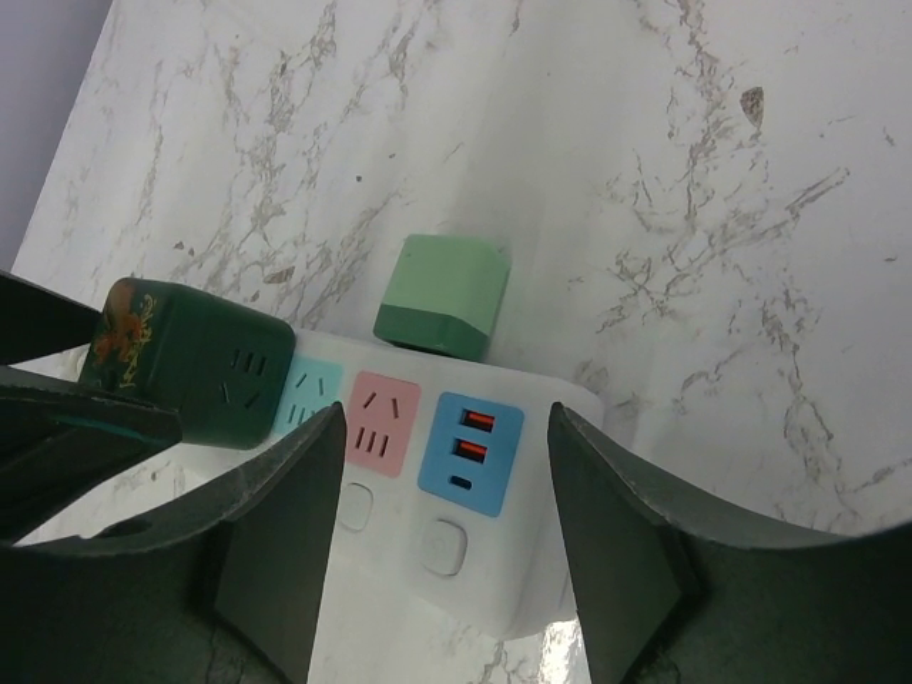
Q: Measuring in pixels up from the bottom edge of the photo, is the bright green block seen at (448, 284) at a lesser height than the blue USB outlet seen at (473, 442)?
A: No
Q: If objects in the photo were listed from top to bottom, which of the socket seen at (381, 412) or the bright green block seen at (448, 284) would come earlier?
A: The bright green block
